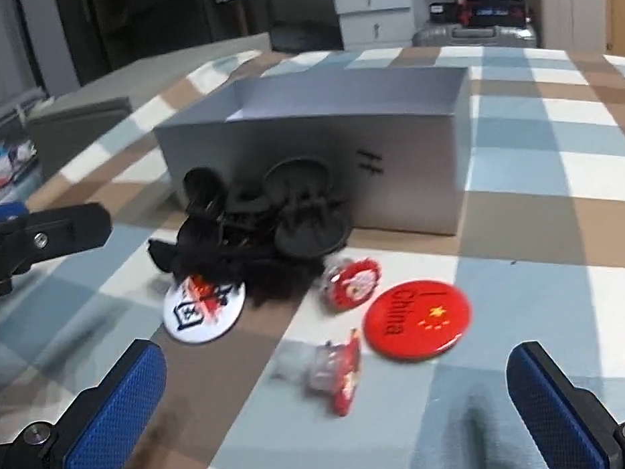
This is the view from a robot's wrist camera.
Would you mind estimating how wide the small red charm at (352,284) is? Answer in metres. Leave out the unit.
0.024
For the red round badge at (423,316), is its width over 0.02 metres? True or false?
true
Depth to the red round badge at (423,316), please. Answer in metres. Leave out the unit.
0.155
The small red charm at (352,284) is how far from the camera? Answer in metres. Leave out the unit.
0.166
